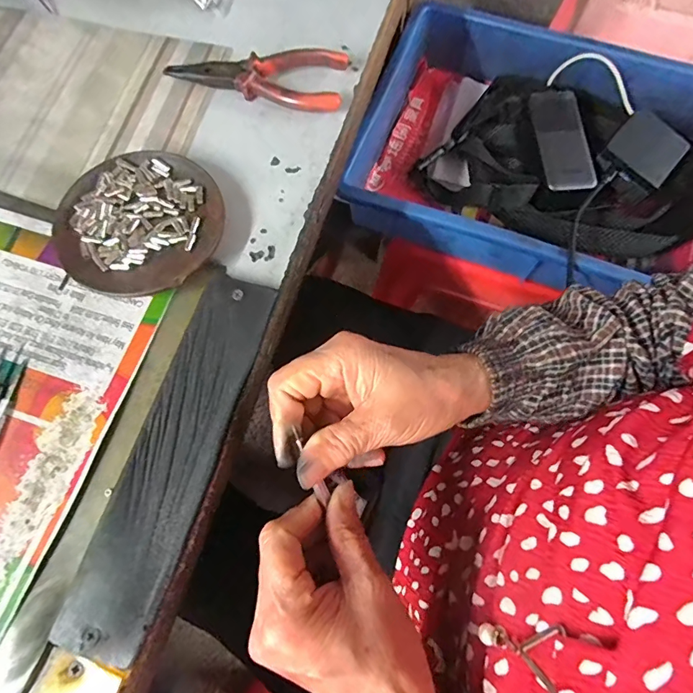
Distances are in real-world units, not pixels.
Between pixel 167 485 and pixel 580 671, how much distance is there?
223mm

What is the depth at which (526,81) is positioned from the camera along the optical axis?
21.14 inches

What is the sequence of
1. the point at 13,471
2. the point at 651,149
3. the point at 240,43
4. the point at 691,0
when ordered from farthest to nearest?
the point at 691,0, the point at 651,149, the point at 240,43, the point at 13,471

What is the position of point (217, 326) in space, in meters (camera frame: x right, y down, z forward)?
(-0.085, -0.013, 0.283)

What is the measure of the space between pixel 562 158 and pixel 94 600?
55.2cm

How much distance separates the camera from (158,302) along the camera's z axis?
295 mm

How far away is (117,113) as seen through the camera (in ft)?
1.16

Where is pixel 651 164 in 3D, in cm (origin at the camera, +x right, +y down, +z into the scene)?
(33.3, -19.8, 47.1)

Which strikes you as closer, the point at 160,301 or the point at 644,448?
the point at 644,448

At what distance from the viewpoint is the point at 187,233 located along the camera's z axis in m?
0.30

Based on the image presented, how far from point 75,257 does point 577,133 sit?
0.51m

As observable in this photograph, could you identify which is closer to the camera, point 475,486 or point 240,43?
point 475,486

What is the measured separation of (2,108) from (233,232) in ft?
0.76

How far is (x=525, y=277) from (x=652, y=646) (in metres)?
0.37

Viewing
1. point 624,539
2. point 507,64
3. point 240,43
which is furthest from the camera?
point 507,64

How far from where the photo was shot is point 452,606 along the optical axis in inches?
11.09

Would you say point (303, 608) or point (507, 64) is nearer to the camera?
point (303, 608)

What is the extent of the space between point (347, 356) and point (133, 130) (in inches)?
10.83

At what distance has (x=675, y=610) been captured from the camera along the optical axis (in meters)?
0.17

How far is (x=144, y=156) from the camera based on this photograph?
12.61 inches

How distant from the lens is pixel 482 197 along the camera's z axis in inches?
18.91

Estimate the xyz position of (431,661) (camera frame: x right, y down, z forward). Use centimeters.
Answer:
(5.4, 20.0, 27.5)

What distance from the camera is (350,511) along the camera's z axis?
0.24m
